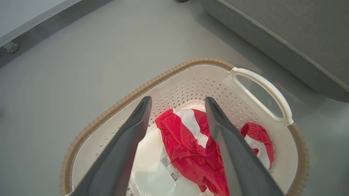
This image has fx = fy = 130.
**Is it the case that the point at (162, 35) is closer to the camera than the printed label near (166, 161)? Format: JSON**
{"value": false}

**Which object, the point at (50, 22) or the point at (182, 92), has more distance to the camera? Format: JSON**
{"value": "point at (50, 22)"}

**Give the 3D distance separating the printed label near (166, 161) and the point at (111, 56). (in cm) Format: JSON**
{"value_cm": 34.1}

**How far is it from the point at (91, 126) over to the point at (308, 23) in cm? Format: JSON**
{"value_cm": 40.7}

